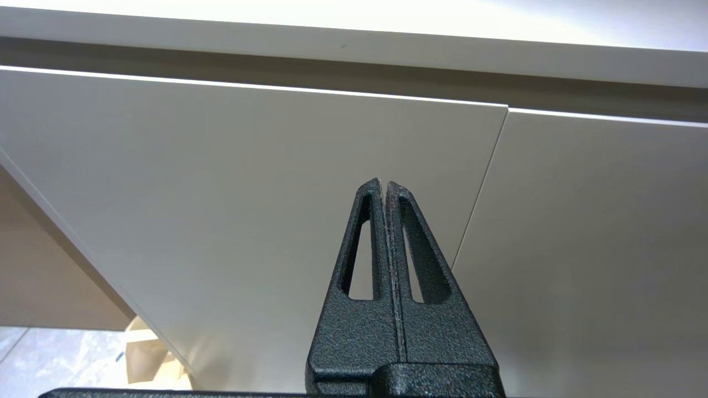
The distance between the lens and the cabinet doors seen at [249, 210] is 425 millimeters.
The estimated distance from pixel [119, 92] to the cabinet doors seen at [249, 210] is 173 millimeters.
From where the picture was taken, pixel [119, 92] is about 331 millimeters away.
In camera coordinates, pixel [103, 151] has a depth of 393 millimeters.
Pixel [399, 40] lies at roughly 260 millimeters from the camera.
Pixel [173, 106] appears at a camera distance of 332 millimeters.
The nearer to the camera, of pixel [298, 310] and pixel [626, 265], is pixel [626, 265].
